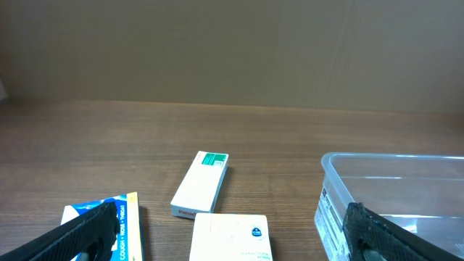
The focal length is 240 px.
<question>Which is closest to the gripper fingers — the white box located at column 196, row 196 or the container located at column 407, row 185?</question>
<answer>the white box</answer>
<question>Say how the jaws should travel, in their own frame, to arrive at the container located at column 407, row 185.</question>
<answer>right 8.8 inches, then down 4.8 inches, then forward 6.5 inches</answer>
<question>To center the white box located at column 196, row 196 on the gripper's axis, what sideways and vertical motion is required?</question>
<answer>left 1.8 inches, then down 5.3 inches</answer>
